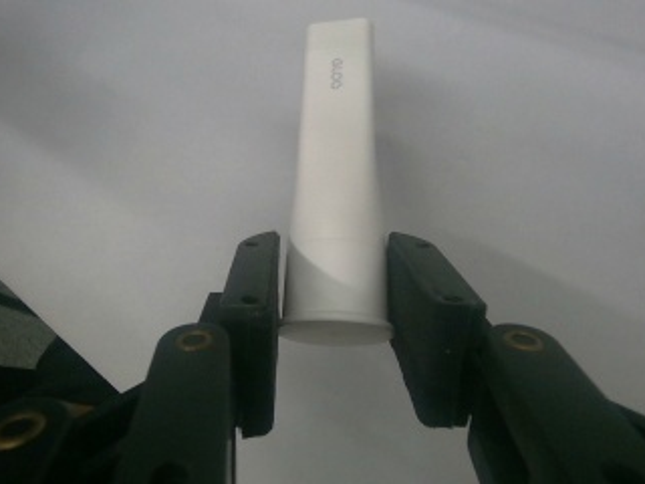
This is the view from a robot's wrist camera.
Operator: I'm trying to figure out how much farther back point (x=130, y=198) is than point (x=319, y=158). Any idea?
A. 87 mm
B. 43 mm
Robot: A.
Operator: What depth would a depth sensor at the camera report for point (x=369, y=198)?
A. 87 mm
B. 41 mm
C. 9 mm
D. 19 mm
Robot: A.
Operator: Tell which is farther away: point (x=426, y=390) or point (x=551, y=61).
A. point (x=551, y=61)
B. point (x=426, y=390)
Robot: A.
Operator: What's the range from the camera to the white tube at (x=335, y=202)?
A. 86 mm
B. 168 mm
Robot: A.
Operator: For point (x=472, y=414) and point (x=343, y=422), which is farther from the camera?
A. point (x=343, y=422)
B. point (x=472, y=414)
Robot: A.
